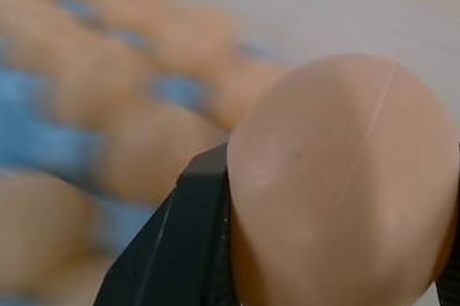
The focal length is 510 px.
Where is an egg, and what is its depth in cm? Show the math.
Location: (345, 155)
Edges: (232, 203), (456, 192)
Span in pixels = √((456 - 232)² + (203 - 192)²) = 224 px
Actual span ≈ 3.3 cm
Distance from the camera = focal length · actual span / span in pixels = 510 · 3.3 / 224 = 7.5 cm
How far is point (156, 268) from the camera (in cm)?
6.1
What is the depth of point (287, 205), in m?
0.07
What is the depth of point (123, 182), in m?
0.18
